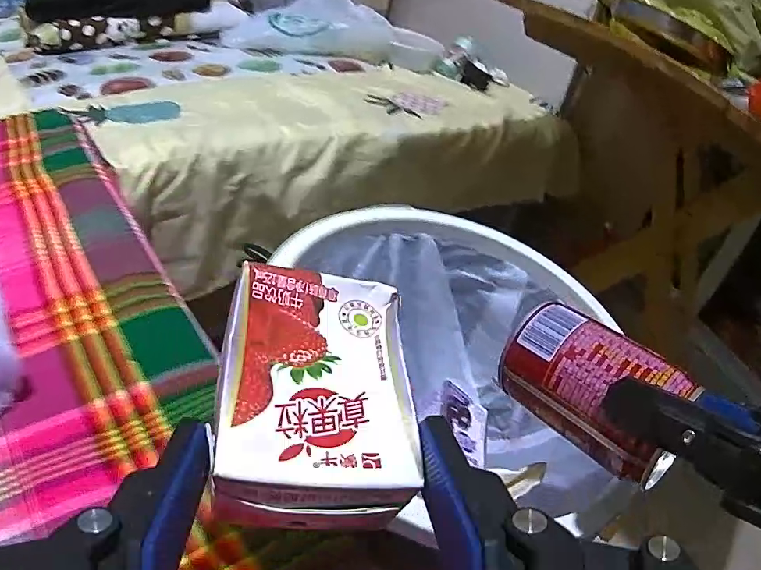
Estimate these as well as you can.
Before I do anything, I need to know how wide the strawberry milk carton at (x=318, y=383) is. 1.9 in
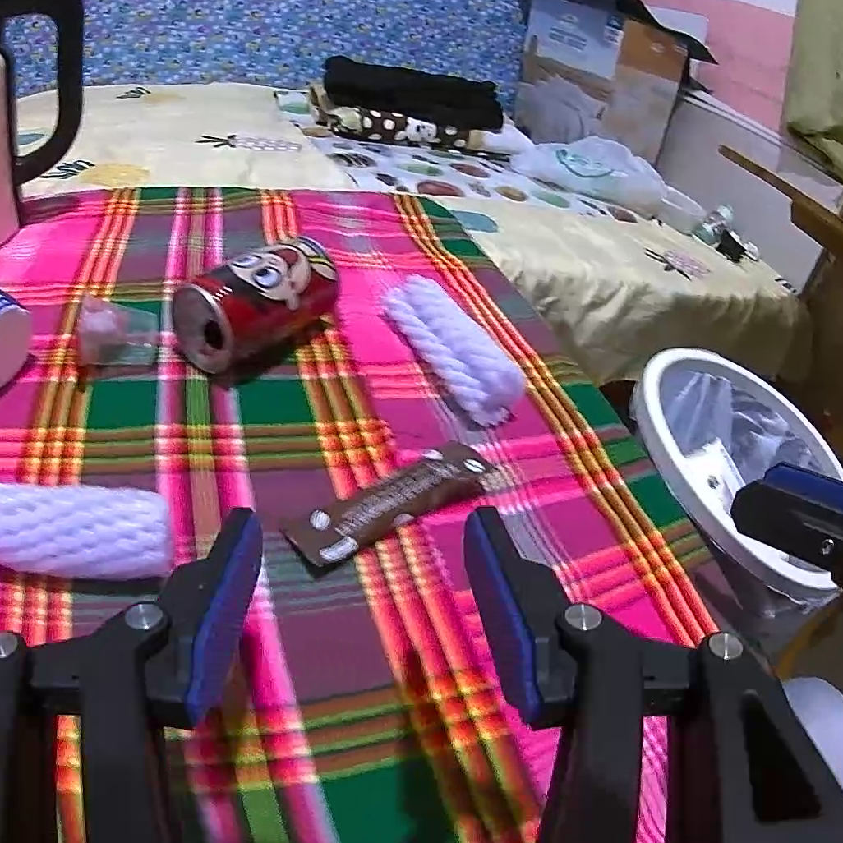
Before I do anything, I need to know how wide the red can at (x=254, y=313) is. 1.9 in
